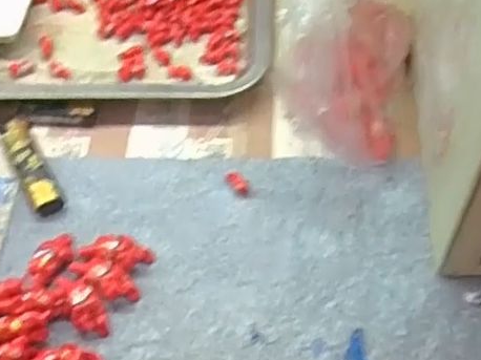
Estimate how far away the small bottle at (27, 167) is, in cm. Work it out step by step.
Edge pixels: (6, 121), (53, 214)
Actual size ≈ 6.7 cm
Size in the image = √((53 - 6)² + (214 - 121)²) = 104 px
Focal length ≈ 650 px
Depth = focal length × actual size / size in the image = 650 × 6.7 / 104 = 41.9 cm
